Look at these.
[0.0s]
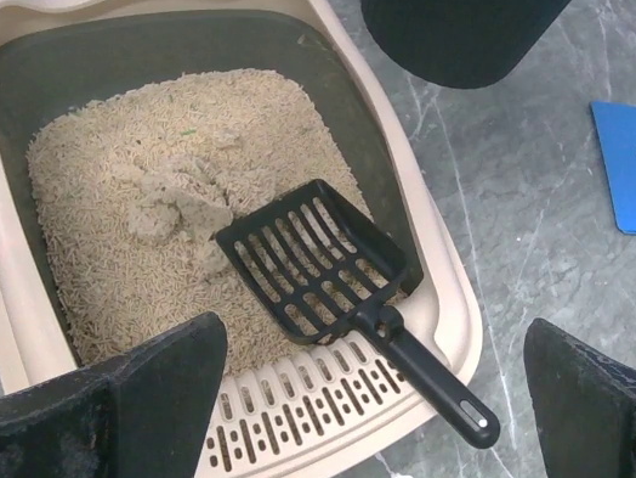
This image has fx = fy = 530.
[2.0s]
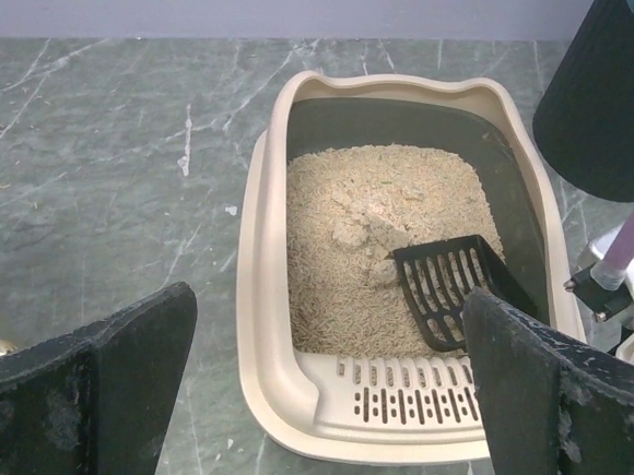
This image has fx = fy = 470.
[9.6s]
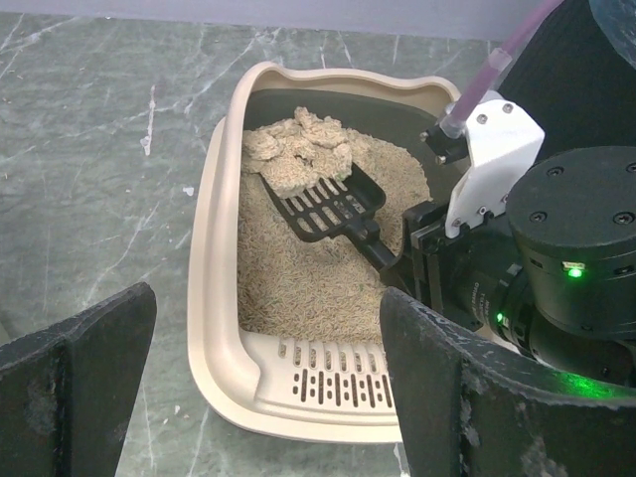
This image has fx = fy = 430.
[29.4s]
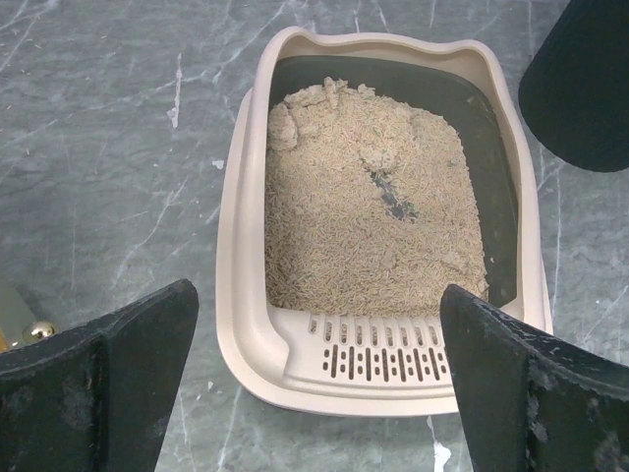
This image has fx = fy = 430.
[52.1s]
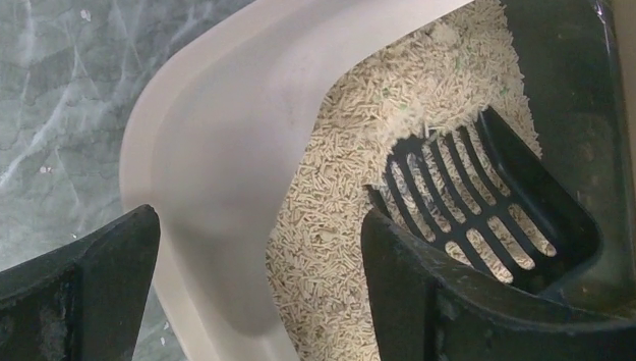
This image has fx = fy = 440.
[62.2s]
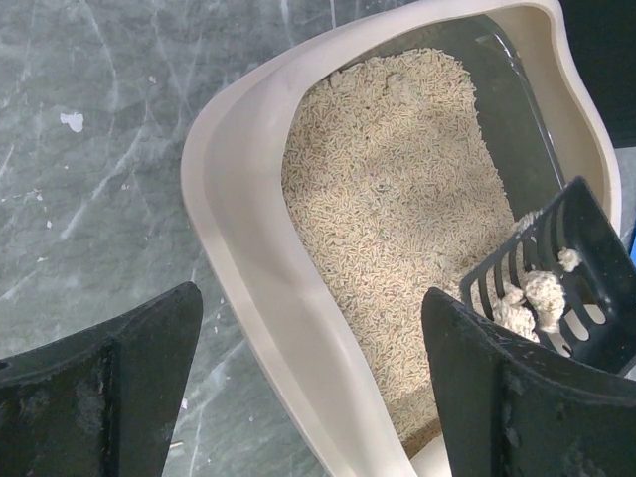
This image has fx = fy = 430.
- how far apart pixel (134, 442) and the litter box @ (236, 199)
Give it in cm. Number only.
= 13.9
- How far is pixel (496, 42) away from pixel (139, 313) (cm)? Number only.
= 31.2
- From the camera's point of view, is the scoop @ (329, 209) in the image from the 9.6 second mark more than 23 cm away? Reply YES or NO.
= YES.
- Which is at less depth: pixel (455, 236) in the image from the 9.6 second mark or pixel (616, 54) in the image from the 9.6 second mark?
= pixel (455, 236) in the image from the 9.6 second mark
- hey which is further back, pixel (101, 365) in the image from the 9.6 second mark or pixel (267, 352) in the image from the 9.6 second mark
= pixel (267, 352) in the image from the 9.6 second mark
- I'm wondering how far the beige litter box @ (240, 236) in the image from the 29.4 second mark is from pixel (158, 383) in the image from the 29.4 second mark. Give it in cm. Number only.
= 21.7
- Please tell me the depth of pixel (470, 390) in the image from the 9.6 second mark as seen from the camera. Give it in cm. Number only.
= 7.9
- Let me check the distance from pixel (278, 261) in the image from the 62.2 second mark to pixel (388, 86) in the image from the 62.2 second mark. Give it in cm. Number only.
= 18.3
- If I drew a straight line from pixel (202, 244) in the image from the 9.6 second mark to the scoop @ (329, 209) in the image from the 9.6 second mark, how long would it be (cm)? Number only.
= 13.5
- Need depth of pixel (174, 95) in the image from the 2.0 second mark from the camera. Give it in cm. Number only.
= 56.4
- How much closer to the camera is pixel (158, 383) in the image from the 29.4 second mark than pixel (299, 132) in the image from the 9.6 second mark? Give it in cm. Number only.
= 35.7
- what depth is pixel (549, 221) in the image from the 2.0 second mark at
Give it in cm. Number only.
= 38.2
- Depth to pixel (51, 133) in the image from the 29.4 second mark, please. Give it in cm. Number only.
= 44.8
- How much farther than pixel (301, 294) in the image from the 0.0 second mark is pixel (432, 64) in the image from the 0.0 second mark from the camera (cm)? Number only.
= 13.0
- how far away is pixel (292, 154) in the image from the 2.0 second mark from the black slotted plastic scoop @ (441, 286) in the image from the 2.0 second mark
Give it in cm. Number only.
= 21.2
